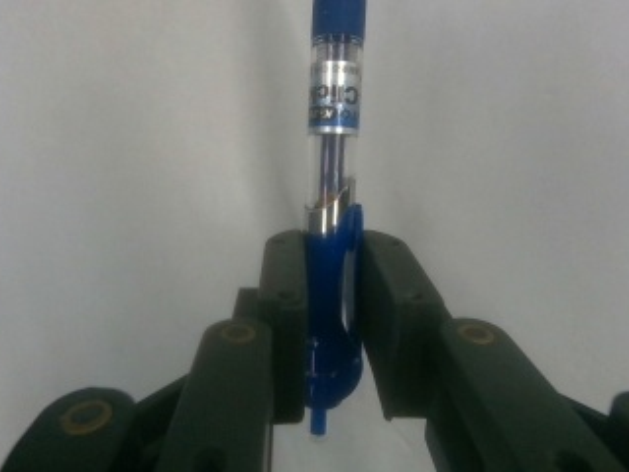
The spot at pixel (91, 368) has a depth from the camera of 13.3 centimeters.
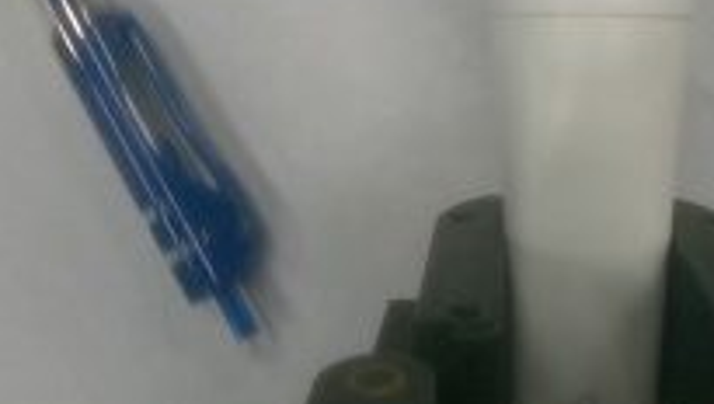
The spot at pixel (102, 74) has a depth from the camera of 13.7 centimeters.
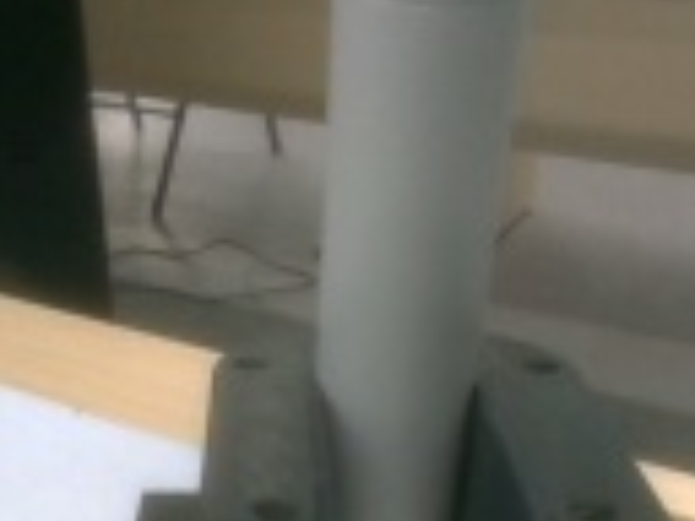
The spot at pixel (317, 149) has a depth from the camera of 272.2 centimeters.
